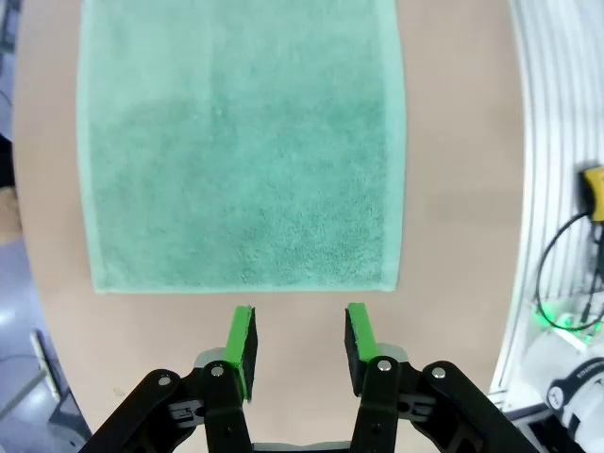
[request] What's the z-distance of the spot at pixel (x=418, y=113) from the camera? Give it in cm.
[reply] Roughly 29.2 cm.
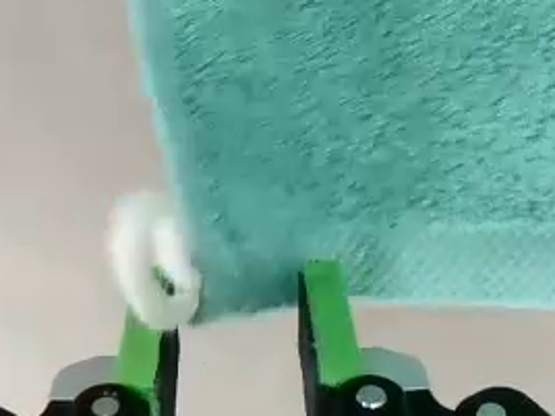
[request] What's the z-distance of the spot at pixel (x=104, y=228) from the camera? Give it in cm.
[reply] Roughly 20.6 cm.
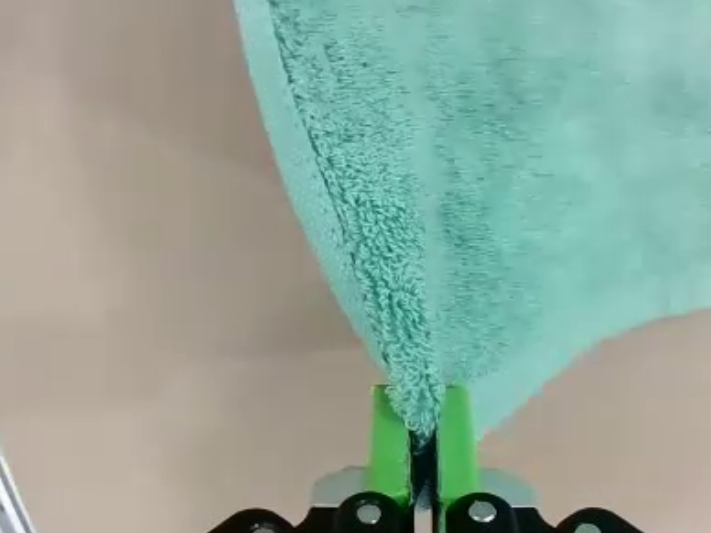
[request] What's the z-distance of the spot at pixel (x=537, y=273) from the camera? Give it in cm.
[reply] Roughly 22.9 cm.
